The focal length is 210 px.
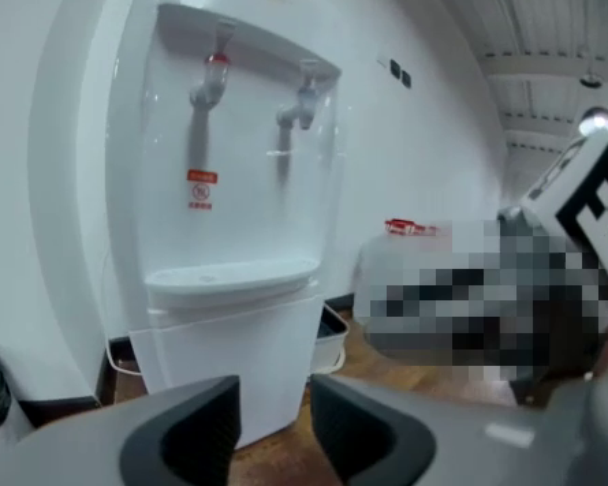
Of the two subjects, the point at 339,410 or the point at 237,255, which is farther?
the point at 237,255

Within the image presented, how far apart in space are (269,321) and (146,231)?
197 mm

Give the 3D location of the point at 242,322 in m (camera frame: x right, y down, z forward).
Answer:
(-0.078, 0.103, 0.242)

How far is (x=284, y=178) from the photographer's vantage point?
0.28 metres

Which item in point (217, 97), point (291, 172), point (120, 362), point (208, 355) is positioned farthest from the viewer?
point (120, 362)

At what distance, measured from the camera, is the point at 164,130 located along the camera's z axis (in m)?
0.17

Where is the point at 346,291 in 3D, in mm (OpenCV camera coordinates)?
(217, 238, 1021)

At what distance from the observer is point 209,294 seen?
0.624 ft

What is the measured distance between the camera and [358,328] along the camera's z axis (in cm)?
89.4

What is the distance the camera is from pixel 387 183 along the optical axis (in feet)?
3.55

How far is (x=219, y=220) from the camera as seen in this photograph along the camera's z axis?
9.05 inches

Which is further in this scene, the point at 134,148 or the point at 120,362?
the point at 120,362

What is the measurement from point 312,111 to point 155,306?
27.9 centimetres

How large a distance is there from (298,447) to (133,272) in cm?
50.9

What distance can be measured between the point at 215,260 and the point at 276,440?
1.485ft

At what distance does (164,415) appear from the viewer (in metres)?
0.05

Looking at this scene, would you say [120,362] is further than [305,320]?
Yes

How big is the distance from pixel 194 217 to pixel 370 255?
34.51 inches

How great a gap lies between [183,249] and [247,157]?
0.13 meters

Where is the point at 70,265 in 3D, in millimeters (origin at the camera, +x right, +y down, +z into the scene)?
(-518, 28, 280)

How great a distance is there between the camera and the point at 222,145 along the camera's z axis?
214mm

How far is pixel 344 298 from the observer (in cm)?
99.1

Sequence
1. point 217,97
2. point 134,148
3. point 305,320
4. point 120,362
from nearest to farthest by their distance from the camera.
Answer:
point 134,148, point 217,97, point 305,320, point 120,362
